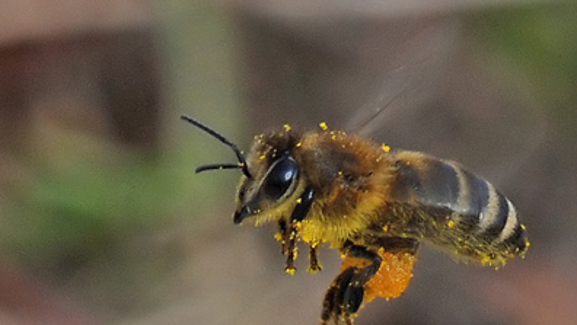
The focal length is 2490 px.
How far from the camera would you say the bee in flight seen at (367, 212) is?
I'd say 0.110 m.

